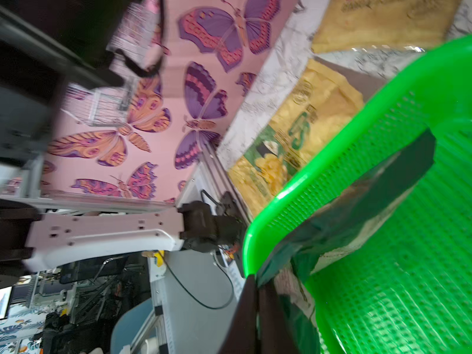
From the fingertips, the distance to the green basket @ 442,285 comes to 24.7 cm.
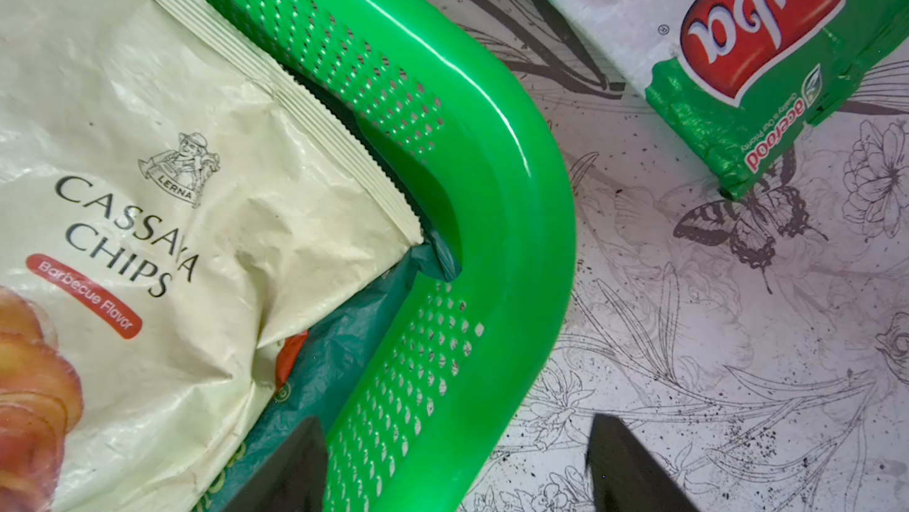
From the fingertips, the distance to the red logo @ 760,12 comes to 24.5 cm.
